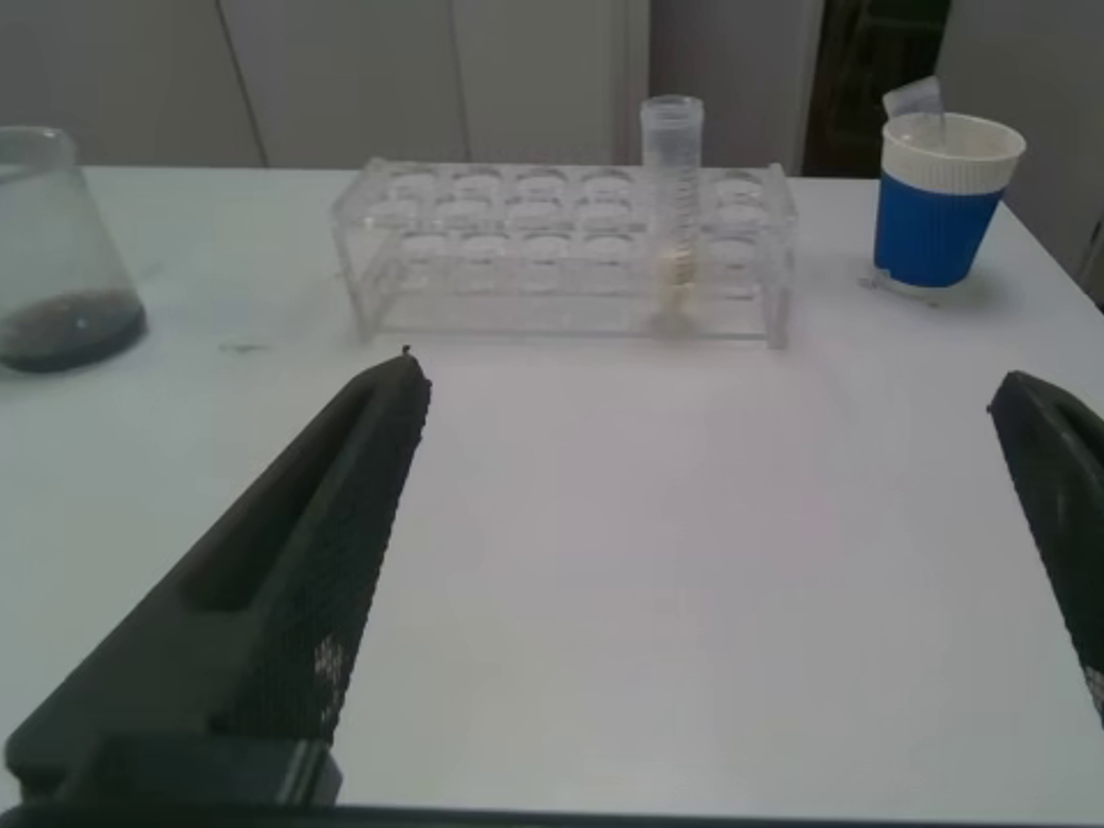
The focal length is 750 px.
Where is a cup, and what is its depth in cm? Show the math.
Location: (953, 152)
Endpoints: (942, 288), (956, 116)
Apparent size = √((956 − 942)² + (288 − 116)²) = 173 px
Actual size ≈ 10.0 cm
Distance from the camera = focal length × actual size / apparent size = 750 × 10.0 / 173 = 43.4 cm
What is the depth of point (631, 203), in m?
0.413
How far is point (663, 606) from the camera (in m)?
0.282
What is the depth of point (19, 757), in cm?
6.2
